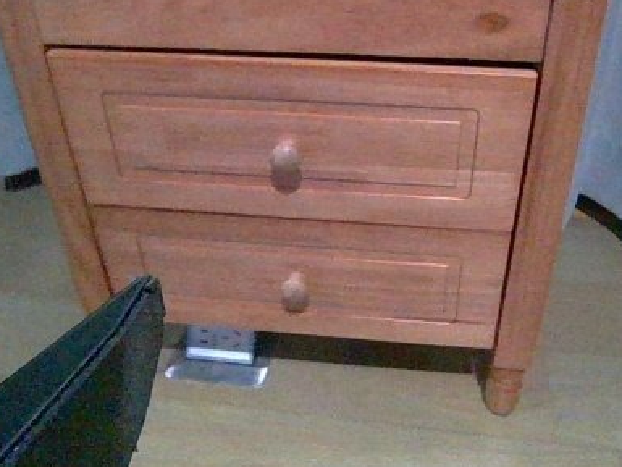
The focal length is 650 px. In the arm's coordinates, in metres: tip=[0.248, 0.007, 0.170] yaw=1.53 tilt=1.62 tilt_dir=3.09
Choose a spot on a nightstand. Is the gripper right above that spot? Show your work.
Nightstand: pixel (563, 86)
Where the gripper would land: below the image
Error right in the image ≈ 0.130 m
Error up in the image ≈ 0.360 m
Image right, in the arm's axes = (cos(yaw), sin(yaw)) = (cos(1.53), sin(1.53)) = (0.041, 0.999)
Image up, in the arm's axes = (-sin(yaw), cos(yaw)) = (-0.999, 0.041)
Move = error right × image right + error up × image up = 0.130 × (0.041, 0.999) + 0.360 × (-0.999, 0.041) = (-0.354, 0.145) m
New position = tip + move = (0.248, 0.007) + (-0.354, 0.145) = (-0.106, 0.152) m
Length of the move = √((-0.354)² + 0.145²) = 0.383 m
Lined up (within 0.02 m)? 0.383 ≥ 0.02, so no
